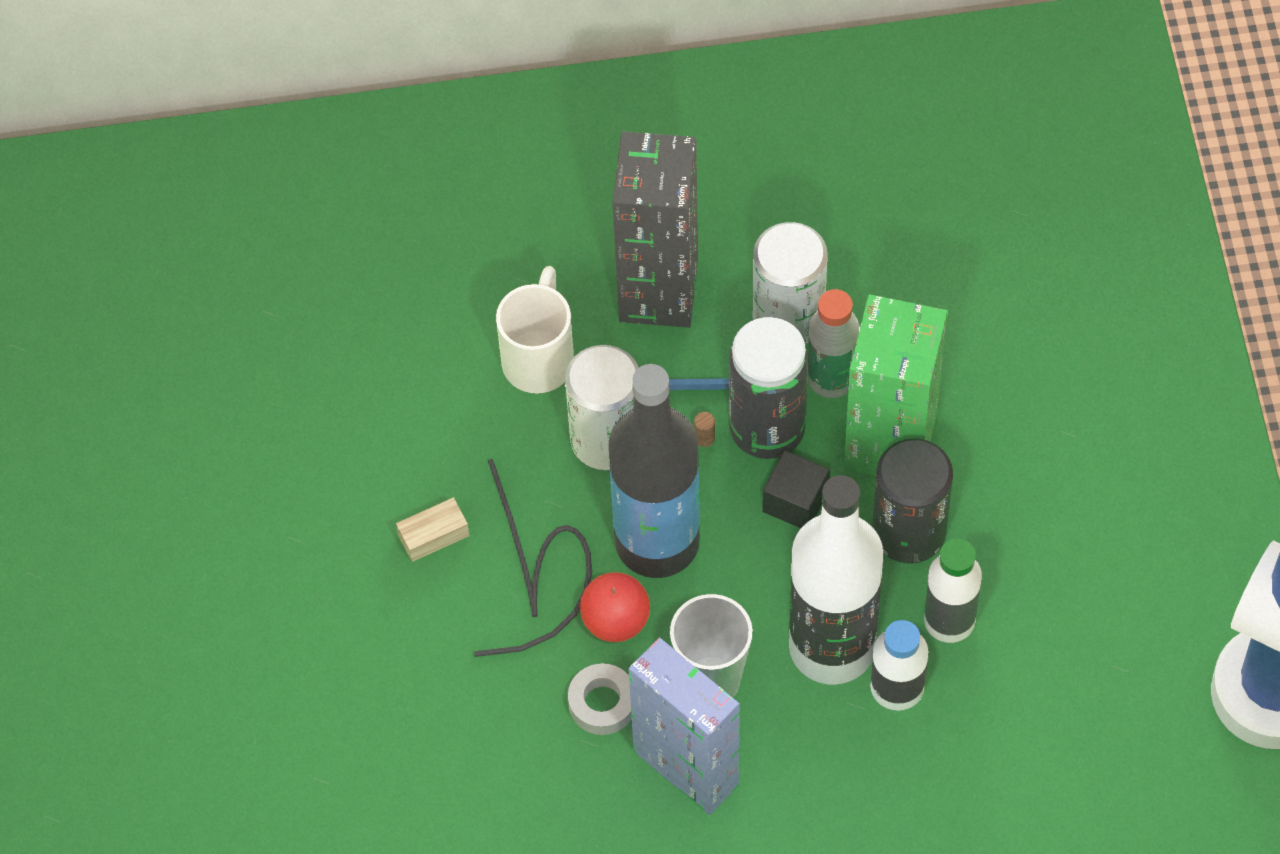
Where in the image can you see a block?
[432, 529]

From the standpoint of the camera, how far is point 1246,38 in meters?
4.476

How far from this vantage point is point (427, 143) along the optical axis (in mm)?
3474

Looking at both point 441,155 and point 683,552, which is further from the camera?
point 441,155

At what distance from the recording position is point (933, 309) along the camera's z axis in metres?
3.161

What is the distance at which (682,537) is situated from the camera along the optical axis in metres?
3.204

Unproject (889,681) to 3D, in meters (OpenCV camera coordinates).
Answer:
(0.213, 0.218, 3.146)

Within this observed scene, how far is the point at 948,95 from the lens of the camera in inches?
137.24

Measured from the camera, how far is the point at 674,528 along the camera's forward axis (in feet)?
10.429

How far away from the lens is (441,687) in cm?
321.6

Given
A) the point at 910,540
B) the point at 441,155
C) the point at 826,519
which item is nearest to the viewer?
the point at 826,519

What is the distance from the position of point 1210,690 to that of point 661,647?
1.669ft

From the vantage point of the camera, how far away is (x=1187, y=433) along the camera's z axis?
130.49 inches

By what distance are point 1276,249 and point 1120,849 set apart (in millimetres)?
1377

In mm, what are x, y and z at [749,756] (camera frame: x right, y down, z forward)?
(95, 285, 3180)

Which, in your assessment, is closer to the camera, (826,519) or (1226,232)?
(826,519)

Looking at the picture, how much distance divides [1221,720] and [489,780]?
63.5 centimetres

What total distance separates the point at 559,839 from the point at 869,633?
31.9cm
